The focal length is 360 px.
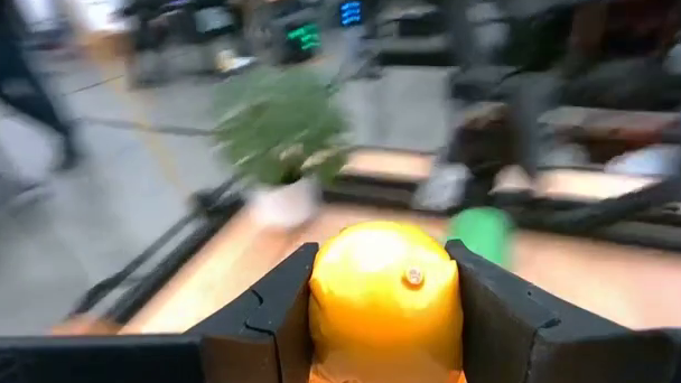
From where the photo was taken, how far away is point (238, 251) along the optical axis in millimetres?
517

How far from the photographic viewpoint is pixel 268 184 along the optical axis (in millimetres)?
420

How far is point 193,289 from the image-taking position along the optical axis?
0.462 m

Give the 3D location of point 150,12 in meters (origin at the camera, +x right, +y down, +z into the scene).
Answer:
(-2.085, -1.960, 3.950)

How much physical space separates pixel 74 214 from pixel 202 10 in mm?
2824

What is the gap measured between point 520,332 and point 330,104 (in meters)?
0.384

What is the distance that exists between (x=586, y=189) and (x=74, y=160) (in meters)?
3.427

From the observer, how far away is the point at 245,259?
50.2 centimetres

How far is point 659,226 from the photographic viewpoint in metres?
0.452

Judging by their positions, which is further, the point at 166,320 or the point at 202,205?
the point at 202,205

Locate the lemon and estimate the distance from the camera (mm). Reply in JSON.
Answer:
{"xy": [385, 293], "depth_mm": 78}

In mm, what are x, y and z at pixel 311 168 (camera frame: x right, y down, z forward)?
(-32, -26, 410)

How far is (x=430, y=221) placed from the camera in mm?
524

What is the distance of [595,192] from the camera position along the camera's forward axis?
0.549 m

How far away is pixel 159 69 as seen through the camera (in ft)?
14.364

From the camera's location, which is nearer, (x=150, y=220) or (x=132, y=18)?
(x=150, y=220)

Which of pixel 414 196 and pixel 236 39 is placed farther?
pixel 236 39

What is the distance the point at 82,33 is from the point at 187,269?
5.948 m
